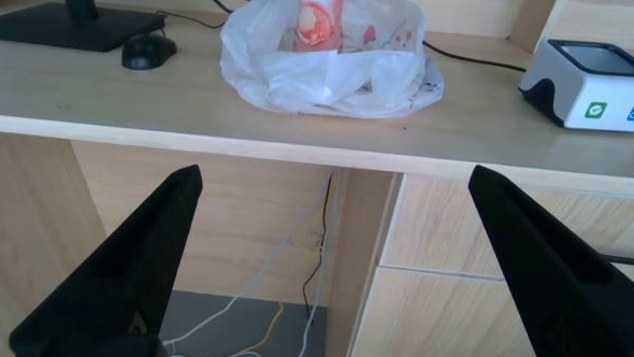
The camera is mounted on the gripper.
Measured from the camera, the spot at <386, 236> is 0.372 m away.
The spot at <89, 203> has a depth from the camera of 0.989 m.
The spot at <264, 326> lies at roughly 1.108 m from the camera.
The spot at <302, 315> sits 1.128 m from the camera.
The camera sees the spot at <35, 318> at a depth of 0.065 m.
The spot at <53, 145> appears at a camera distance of 0.837 m.
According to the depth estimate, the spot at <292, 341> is 1.076 m from the camera.
